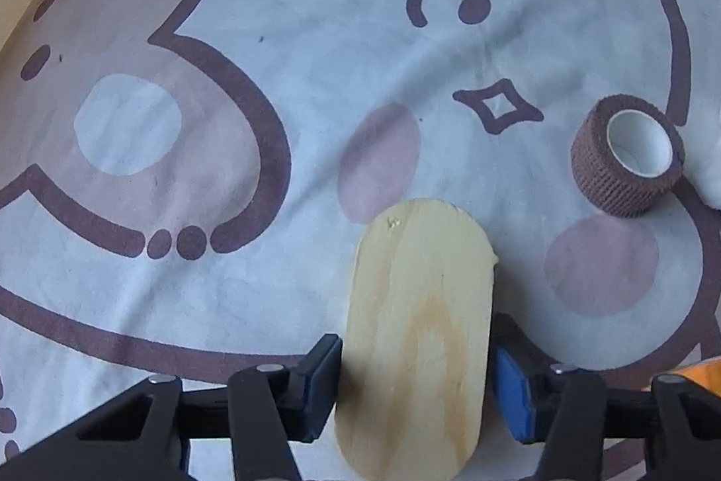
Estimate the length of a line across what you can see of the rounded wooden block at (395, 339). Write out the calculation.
Real size ~ 4.2 cm
Opposite edges: (345, 333), (487, 350)
Apparent size = sqrt((487 - 345)**2 + (350 - 333)**2) = 143 px
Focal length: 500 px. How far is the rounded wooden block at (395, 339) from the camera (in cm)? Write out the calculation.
Distance from the camera = focal length * real size / apparent size = 500 * 4.2 / 143 = 14.7 cm
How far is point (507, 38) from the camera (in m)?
0.213
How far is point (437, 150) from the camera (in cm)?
19.3
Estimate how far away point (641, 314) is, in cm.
17.8
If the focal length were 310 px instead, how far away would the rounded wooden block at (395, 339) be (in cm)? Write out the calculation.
Distance from the camera = focal length * real size / apparent size = 310 * 4.2 / 143 = 9.1 cm
